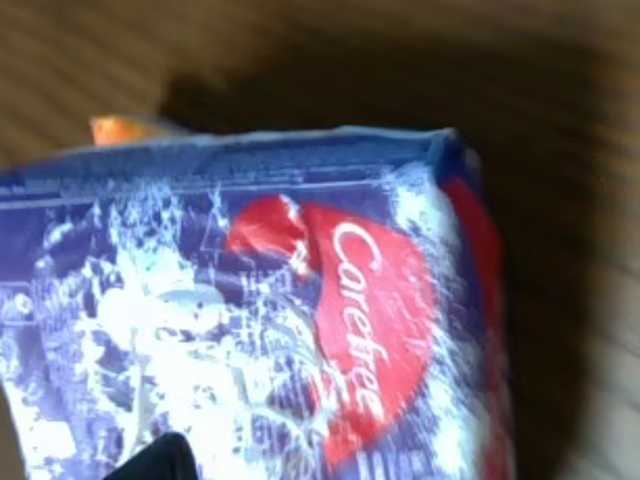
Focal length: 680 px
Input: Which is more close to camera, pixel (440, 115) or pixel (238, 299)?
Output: pixel (238, 299)
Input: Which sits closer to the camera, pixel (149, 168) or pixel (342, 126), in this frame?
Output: pixel (149, 168)
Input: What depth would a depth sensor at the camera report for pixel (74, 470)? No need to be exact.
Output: 0.17 m
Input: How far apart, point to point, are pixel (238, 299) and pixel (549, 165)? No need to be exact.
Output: 0.09 m
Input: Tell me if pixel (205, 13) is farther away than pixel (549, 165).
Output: yes
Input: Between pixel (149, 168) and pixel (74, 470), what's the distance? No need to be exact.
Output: 0.08 m
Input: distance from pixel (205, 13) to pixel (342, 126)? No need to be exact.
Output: 0.07 m
